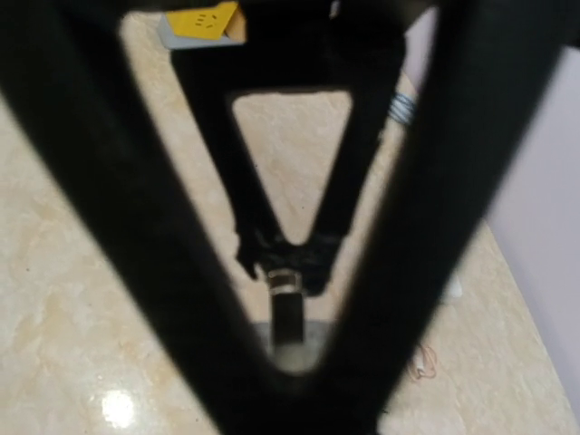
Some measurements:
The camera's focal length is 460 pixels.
If you measured from the camera, would the spot at <468, 53> or the spot at <46, 318> be closer? Answer: the spot at <468, 53>
what is distance of the spot at <468, 400> to the camera
Give it in centimetres. Answer: about 44.0 centimeters
What's the distance from my viewpoint to the spot at <37, 238>, in centimetres? Answer: about 31.8 centimeters
please estimate depth for the spot at <68, 58>
Give it in centimetres. Answer: about 3.7 centimeters
How far does the camera sit from the spot at <260, 263>, in centimetres? Answer: about 13.2 centimeters
If I'm looking through this camera, how far away is the spot at <24, 191>, in centimetres? Answer: about 33.1 centimeters
